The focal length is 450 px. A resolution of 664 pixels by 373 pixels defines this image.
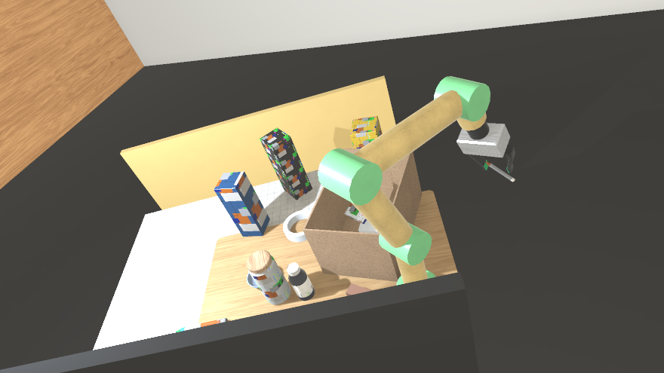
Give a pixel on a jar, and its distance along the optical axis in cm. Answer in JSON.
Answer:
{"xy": [268, 276], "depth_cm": 106.0}

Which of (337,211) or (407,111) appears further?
(407,111)

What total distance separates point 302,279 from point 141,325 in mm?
489

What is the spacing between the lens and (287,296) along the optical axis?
1128 mm

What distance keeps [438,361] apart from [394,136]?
387 mm

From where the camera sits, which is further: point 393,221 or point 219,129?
point 219,129

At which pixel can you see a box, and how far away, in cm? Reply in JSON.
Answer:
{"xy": [242, 203], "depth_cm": 124.8}

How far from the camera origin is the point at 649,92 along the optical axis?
232.2cm

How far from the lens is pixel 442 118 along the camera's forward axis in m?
0.817

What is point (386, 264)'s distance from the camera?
1.046 metres

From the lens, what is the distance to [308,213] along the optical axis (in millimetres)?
1313

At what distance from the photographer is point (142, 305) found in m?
1.265

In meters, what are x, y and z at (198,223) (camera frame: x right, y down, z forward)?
(-0.433, 0.120, 1.468)

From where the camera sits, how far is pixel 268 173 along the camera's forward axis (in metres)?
1.643

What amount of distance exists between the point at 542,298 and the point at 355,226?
34.60 inches

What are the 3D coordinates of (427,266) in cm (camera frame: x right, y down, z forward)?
(23.1, 19.3, 108.9)

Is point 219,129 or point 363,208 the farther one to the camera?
point 219,129

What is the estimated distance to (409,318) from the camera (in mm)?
447

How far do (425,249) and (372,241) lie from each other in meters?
0.135
